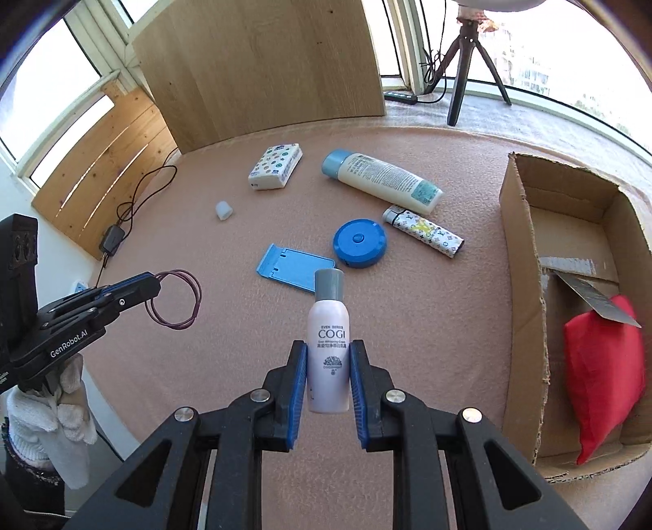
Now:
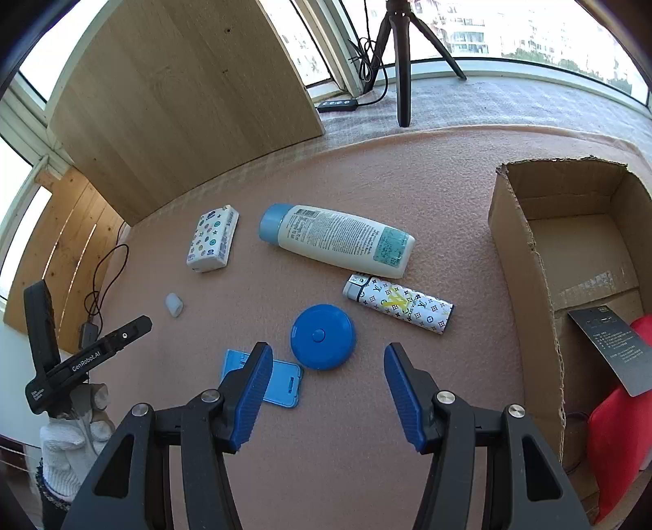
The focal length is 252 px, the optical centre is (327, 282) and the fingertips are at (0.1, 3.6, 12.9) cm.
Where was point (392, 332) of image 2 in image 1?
[414, 251]
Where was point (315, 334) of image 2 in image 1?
[355, 236]
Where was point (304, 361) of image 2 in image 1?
[342, 255]
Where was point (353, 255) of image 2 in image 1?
[396, 191]
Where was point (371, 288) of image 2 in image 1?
[404, 216]
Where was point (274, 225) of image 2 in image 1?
[337, 162]
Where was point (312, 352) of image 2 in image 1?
[350, 248]
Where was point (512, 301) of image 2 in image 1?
[509, 253]
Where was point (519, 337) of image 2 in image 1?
[511, 279]
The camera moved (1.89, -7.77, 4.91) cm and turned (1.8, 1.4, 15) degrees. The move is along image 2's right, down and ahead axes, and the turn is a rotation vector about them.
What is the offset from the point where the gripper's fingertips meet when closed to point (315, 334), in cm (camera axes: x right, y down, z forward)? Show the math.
In image 1: (355, 236)
Lens distortion: small
Corrected for the turn = (355, 236) rotated by (-1.8, -1.4, -15) degrees = (337, 239)
Shift in y = 239 - 334 = -95 px
Pixels from centre = 239 - 282 = -43 px
Depth = (focal length · move down - pixels from centre · move ahead) / shift = (252 · (-7.77) - (-43) · 4.91) / (-95) = (-1958.04 - (-211.13)) / (-95) = -1746.91 / (-95) = 18.4 cm
Right of the camera = (x - centre x) · depth / focal length = (315 - 327) · 18.4 / 252 = -0.9 cm
Down from the camera = (y - centre y) · depth / focal length = (334 - 282) · 18.4 / 252 = 3.8 cm
Offset = (right, down, depth) - fingertips = (-0.9, 3.8, 18.4) - (0.1, 3.6, 12.9) = (-1.0, 0.2, 5.5) cm
Between the fingers? no
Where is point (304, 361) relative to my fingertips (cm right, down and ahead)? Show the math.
In image 1: (342, 255)
Lens distortion: small
Corrected for the turn = (342, 255) rotated by (-1.8, -1.4, -15) degrees = (329, 261)
Shift in y = 261 - 361 = -100 px
Pixels from centre = 261 - 282 = -21 px
Depth = (focal length · move down - pixels from centre · move ahead) / shift = (252 · (-7.77) - (-21) · 4.91) / (-100) = (-1958.04 - (-103.11)) / (-100) = -1854.93 / (-100) = 18.5 cm
Right of the camera ≈ -1.7 cm
Down from the camera ≈ 6.0 cm
Offset = (right, down, depth) - fingertips = (-1.7, 6.0, 18.5) - (0.1, 3.6, 12.9) = (-1.8, 2.4, 5.6) cm
Between the fingers? no
